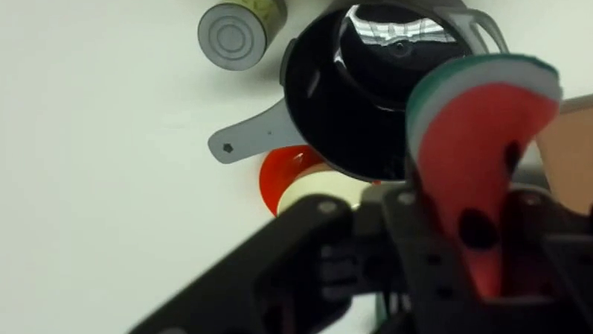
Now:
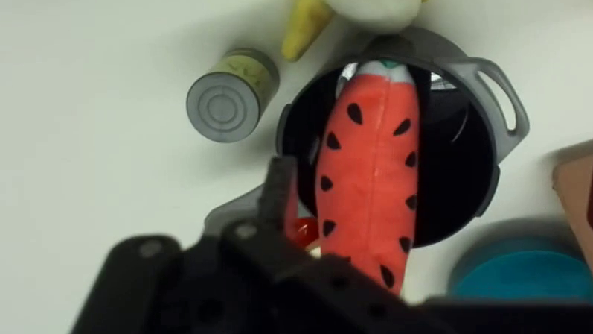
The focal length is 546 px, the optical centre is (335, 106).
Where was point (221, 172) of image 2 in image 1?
[226, 97]
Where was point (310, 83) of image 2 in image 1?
[315, 20]
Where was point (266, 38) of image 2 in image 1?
out of view
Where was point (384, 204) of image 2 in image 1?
moved
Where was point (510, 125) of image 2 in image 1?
hidden
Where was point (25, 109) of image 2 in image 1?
[43, 22]
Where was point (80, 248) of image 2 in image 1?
[90, 157]
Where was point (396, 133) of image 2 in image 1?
moved
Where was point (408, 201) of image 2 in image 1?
moved
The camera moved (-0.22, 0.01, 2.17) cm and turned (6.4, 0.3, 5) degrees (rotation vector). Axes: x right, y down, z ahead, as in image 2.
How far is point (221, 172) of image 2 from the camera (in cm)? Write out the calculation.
Same point in image 1: (226, 97)
Lens distortion: small
Corrected for the turn = (226, 97) rotated by (-6.4, -0.3, -5) degrees = (225, 168)
Parallax in x = 225 − 221 = 4 px, too small to triangulate
Estimated depth ≈ 40.2 cm
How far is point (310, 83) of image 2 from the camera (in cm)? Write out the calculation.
Same point in image 1: (315, 20)
Lens distortion: small
Corrected for the turn = (315, 20) rotated by (-6.4, -0.3, -5) degrees = (308, 84)
Parallax in x = 308 − 310 = -2 px, too small to triangulate
Estimated depth ≈ 28.0 cm
